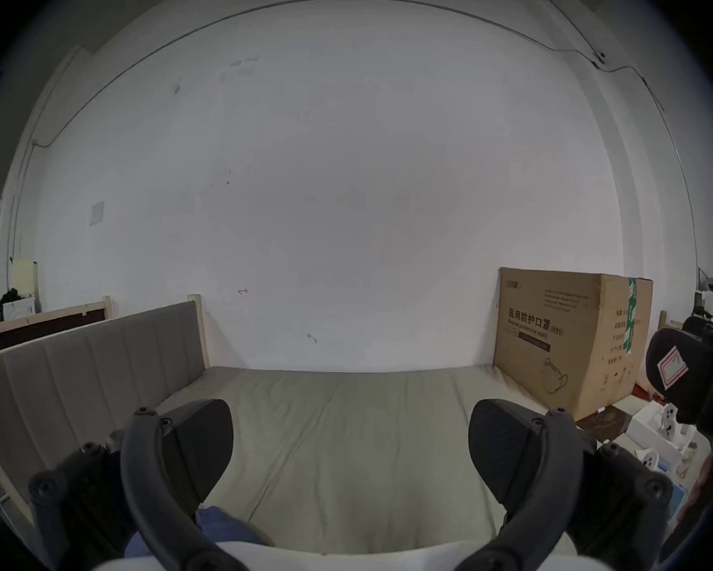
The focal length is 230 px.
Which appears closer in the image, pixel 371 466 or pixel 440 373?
pixel 371 466

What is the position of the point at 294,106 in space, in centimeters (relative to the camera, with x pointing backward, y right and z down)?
(-96.9, -31.3, -93.5)

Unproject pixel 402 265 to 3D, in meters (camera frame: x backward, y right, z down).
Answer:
(-1.035, 0.205, -0.088)

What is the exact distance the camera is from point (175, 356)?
30.47 inches

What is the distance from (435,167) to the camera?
1.004 m

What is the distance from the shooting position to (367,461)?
19.08 inches

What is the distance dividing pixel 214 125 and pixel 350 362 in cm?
148.5

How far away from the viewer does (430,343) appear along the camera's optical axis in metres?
1.058

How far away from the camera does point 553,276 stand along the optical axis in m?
0.672

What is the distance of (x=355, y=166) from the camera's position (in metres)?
1.001

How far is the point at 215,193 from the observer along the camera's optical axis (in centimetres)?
99.6

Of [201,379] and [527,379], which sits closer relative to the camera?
[527,379]

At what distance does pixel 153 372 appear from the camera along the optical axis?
624 millimetres

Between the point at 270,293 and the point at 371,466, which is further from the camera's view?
the point at 270,293

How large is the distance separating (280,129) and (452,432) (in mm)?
1449

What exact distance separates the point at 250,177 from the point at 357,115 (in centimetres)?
61.3

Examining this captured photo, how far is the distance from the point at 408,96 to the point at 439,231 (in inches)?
30.01

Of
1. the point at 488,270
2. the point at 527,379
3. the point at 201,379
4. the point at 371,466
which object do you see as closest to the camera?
the point at 371,466

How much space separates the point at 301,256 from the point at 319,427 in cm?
70.4

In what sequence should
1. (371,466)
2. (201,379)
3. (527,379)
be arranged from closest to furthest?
1. (371,466)
2. (527,379)
3. (201,379)

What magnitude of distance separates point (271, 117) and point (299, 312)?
3.344 feet

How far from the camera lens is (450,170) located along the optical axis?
1005 millimetres

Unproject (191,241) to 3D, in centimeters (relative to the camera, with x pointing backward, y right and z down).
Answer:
(-100.9, -85.0, -23.7)
